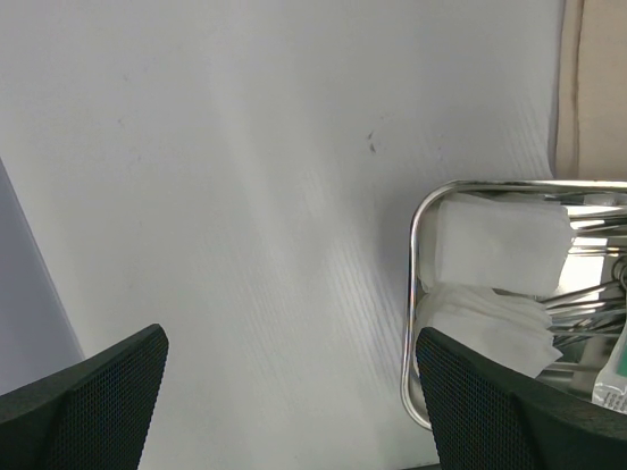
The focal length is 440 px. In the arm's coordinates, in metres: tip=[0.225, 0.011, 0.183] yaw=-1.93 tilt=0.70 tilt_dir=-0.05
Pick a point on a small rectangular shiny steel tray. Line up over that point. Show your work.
Small rectangular shiny steel tray: pixel (605, 209)
Where the gripper would land: (353, 258)
Error right in the image: about 0.151 m
Error up in the image: about 0.038 m
Image right, in the arm's axes = (cos(yaw), sin(yaw)) = (cos(-1.93), sin(-1.93)) = (-0.352, -0.936)
Image up, in the arm's axes = (-sin(yaw), cos(yaw)) = (0.936, -0.352)
Move = error right * image right + error up * image up = 0.151 * (-0.352, -0.936) + 0.038 * (0.936, -0.352) = (-0.018, -0.155) m
New position = tip + move = (0.225, 0.011) + (-0.018, -0.155) = (0.207, -0.144) m
Distance to move = sqrt((-0.018)^2 + (-0.155)^2) = 0.156 m
Already lined up (within 0.02 m)? 0.156 >= 0.02, so no
